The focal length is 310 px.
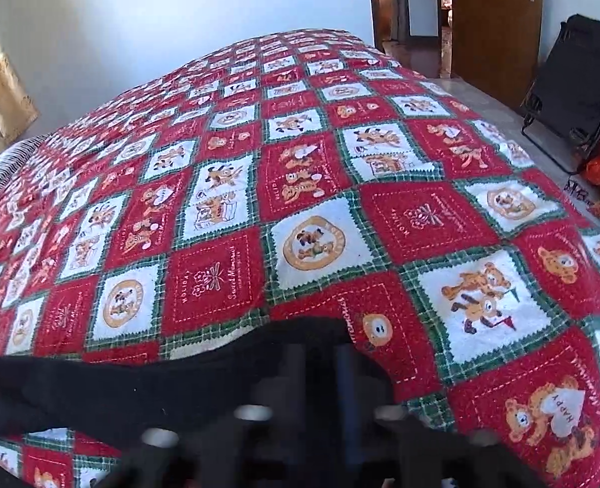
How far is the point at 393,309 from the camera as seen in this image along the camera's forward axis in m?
0.187

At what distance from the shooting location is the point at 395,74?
0.538 meters

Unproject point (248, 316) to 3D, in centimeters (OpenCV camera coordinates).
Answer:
(-3.8, 5.3, 21.9)

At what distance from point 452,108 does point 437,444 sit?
0.488 meters

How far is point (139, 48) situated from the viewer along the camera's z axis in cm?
163.8

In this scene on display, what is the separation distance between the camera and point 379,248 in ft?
0.756

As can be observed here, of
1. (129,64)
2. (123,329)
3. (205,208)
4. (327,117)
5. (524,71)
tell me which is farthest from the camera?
(129,64)

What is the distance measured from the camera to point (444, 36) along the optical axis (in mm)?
3080

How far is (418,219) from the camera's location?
244 millimetres

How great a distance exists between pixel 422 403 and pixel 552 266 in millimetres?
146

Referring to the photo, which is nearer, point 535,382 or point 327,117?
point 535,382

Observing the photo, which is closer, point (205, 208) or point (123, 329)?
point (123, 329)

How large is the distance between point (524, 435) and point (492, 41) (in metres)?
2.543

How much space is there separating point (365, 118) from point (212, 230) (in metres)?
0.257

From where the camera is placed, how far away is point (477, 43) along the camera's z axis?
1.747 meters

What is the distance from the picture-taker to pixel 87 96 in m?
1.741

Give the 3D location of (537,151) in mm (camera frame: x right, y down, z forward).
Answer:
(1331, -564, 1305)

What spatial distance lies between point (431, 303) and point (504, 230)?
0.338 ft

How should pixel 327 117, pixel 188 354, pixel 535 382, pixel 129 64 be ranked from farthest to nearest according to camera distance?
pixel 129 64
pixel 327 117
pixel 188 354
pixel 535 382

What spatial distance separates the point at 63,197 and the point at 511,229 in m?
0.704

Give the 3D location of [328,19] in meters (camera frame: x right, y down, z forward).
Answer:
(0.175, -1.601, 1.751)

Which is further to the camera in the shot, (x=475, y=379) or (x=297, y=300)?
(x=297, y=300)

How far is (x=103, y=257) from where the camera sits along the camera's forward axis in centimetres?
31.5
